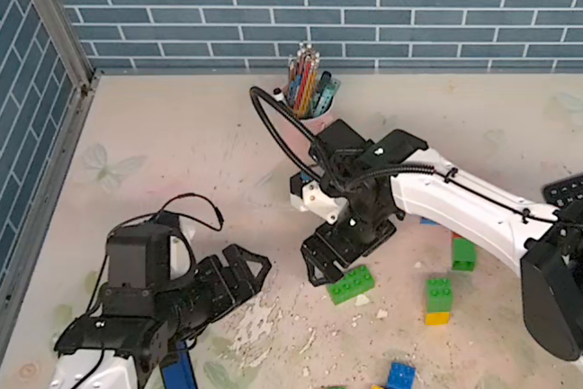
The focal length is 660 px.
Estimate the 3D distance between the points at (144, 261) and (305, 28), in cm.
63.4
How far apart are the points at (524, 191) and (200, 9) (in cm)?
63.9
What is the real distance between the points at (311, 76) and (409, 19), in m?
0.255
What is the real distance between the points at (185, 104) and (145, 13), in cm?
17.3
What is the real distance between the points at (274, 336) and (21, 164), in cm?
51.1
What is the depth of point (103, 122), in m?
1.160
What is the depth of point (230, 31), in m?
1.201
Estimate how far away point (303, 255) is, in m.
0.876
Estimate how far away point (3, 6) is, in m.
1.025
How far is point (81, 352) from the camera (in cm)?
58.1
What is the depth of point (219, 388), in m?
0.867
